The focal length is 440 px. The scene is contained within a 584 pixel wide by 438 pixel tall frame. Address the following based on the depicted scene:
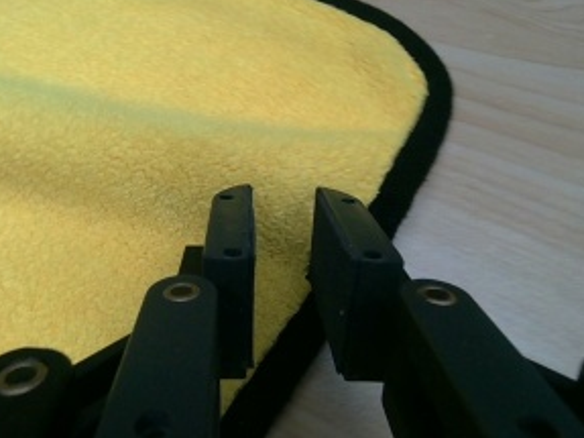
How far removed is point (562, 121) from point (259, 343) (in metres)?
0.12

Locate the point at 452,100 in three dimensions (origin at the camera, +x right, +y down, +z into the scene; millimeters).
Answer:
(50, -37, 145)

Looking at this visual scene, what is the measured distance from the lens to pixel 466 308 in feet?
0.23

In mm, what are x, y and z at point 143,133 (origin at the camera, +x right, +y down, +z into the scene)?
(-37, -21, 106)

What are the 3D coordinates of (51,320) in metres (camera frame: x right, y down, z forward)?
(-0.049, 0.021, 0.085)

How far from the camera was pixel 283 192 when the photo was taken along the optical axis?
4.11 inches

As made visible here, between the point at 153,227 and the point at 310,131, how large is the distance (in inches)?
1.92

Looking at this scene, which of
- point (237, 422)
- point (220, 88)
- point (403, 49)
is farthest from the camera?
point (403, 49)

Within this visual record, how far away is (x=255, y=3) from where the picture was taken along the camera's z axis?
151mm

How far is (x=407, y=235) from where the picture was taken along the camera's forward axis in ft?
0.40

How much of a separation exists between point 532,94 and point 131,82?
4.96 inches

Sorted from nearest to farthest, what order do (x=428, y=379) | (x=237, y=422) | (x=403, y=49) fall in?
(x=428, y=379)
(x=237, y=422)
(x=403, y=49)

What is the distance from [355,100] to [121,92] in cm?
6.6

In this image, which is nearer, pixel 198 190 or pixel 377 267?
pixel 377 267

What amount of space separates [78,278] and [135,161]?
0.097 feet

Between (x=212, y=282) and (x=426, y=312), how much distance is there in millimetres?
33

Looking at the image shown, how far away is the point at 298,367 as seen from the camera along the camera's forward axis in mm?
91

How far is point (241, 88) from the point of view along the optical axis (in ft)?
0.41

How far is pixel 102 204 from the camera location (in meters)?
0.10

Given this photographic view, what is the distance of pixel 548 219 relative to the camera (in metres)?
0.13

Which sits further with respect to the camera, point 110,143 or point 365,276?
point 110,143

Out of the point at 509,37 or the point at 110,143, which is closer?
the point at 110,143

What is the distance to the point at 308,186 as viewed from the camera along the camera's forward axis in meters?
0.11
